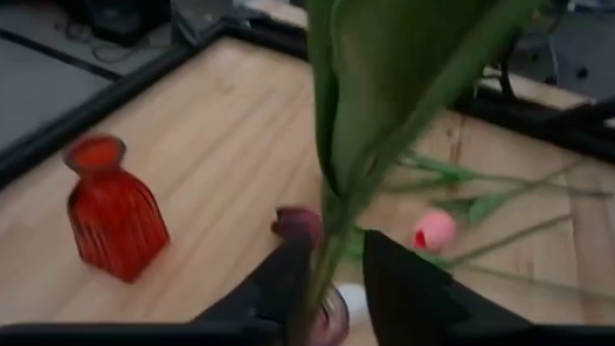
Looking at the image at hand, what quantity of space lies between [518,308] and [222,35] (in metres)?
0.541

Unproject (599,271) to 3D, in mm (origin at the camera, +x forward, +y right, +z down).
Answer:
(371, 290, 98)

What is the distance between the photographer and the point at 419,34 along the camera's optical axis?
81 millimetres

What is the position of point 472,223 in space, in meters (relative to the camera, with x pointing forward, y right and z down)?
(0.394, 0.173, 0.053)

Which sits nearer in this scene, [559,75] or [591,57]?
[559,75]

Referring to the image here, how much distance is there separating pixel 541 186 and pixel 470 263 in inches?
6.85

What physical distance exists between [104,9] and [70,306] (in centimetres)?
225.4

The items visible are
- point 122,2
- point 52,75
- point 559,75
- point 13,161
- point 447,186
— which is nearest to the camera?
point 13,161

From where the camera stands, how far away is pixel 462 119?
1.747 feet

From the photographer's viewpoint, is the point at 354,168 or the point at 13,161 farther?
the point at 13,161

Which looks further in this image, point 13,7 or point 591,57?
point 591,57

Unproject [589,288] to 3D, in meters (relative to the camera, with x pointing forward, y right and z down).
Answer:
(0.355, 0.269, 0.110)

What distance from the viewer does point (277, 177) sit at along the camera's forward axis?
1.327 feet

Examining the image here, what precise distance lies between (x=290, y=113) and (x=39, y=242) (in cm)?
30.0

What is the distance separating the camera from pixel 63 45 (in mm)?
2019

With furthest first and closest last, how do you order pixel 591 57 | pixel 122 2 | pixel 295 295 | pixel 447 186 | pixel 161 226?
pixel 591 57 → pixel 122 2 → pixel 447 186 → pixel 161 226 → pixel 295 295

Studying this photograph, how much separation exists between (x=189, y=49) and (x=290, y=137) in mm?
221

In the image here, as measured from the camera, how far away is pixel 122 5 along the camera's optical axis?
2.061 meters

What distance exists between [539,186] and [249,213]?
34.6cm

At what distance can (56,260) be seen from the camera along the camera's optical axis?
0.302 meters

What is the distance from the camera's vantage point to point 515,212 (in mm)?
415

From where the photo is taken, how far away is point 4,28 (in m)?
2.053

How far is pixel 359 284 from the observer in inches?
12.75
